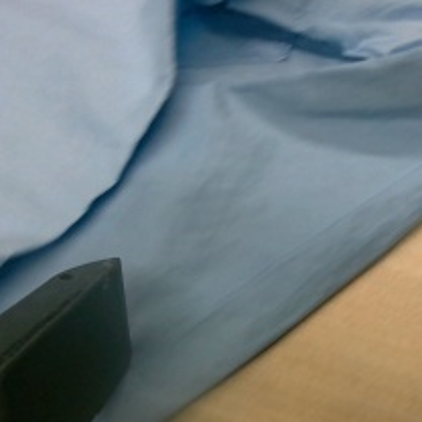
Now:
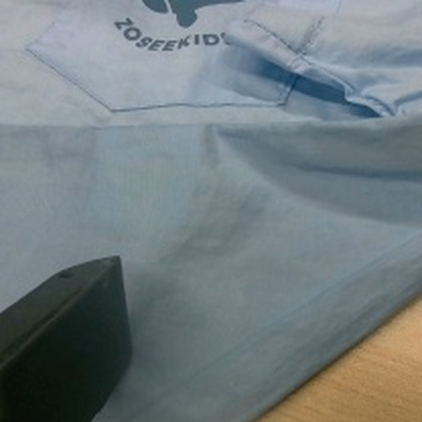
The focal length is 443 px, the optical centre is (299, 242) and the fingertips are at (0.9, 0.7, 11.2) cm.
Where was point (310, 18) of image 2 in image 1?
out of view
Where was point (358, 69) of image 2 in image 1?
[354, 25]
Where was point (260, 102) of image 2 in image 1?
[264, 60]
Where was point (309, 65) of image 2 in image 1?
[308, 24]
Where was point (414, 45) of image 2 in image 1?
[405, 1]
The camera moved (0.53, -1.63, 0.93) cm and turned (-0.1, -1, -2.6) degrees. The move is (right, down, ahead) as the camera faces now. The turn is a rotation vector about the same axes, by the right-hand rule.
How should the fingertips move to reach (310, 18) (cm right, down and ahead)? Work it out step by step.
Same point in image 1: out of view, so can't triangulate
Depth by eye ≈ 12.2 cm
Right of the camera = (x - centre x) · depth / focal length = (310 - 299) · 12.2 / 443 = 0.3 cm
Down from the camera = (y - centre y) · depth / focal length = (18 - 242) · 12.2 / 443 = -6.2 cm
From the fingertips = (right, down, depth) - fingertips = (0.3, -6.2, 12.2) - (0.9, 0.7, 11.2) = (-0.6, -6.9, 1.0) cm
Would closing now pinch that exact spot? no
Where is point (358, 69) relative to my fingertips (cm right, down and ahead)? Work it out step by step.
Same point in image 1: (354, 25)
Lens distortion: small
Without the rotation = (354, 25) rotated by (0.1, 1, 2.6) degrees = (372, 26)
Disparity in y = 26 - 69 = -43 px
Pixels from centre = 26 - 242 = -216 px
Depth = (focal length · move down - pixels from centre · move ahead) / disparity = (443 · (-1.63) - (-216) · 0.93) / (-43) = (-722.09 - (-200.88)) / (-43) = -521.21 / (-43) = 12.1 cm
Right of the camera = (x - centre x) · depth / focal length = (358 - 299) · 12.1 / 443 = 1.6 cm
Down from the camera = (y - centre y) · depth / focal length = (69 - 242) · 12.1 / 443 = -4.7 cm
From the fingertips = (right, down, depth) - fingertips = (1.6, -4.7, 12.1) - (0.9, 0.7, 11.2) = (0.7, -5.4, 0.9) cm
Would closing now pinch that exact spot? no
